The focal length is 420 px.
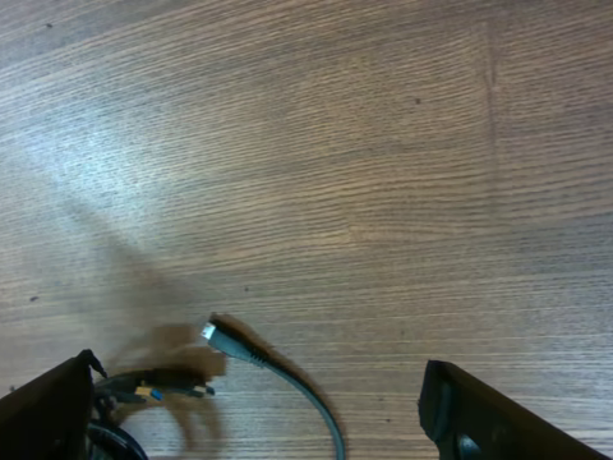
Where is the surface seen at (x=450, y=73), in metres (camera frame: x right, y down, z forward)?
(0.070, -0.078, 0.213)

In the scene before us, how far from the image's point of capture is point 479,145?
21.8cm

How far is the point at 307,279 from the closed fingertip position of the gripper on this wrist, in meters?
0.152

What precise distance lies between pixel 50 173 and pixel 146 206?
0.072 meters

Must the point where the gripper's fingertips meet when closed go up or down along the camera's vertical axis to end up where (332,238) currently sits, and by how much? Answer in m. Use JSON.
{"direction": "up", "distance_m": 0.030}

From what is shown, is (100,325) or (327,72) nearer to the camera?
(327,72)

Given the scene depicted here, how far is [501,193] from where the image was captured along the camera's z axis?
0.726ft

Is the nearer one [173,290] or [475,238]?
[475,238]

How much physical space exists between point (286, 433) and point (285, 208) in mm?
149

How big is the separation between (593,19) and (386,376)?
206 mm

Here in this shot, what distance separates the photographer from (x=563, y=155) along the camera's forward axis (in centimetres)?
21.4

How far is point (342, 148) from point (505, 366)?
150 mm

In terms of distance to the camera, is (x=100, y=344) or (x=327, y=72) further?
(x=100, y=344)

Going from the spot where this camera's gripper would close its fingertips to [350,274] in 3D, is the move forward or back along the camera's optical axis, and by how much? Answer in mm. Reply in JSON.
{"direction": "forward", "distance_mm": 147}

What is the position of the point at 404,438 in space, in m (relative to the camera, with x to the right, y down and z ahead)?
(0.059, 0.127, 0.258)

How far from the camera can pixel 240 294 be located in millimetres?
254

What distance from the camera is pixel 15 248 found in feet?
0.890

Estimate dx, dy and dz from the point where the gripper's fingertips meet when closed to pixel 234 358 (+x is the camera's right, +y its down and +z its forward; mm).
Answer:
(-37, 48, 170)

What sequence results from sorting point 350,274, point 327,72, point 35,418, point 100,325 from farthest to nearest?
point 100,325 → point 350,274 → point 327,72 → point 35,418

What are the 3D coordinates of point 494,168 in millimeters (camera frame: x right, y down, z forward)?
(94, -31, 219)

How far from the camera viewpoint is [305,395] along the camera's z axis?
260mm

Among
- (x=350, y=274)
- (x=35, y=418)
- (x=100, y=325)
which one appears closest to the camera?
(x=35, y=418)

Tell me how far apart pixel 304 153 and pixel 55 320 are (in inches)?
8.39

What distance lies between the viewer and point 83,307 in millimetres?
273

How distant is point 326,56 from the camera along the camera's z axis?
0.717 ft

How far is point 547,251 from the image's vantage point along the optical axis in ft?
0.736

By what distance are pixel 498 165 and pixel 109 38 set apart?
227 millimetres
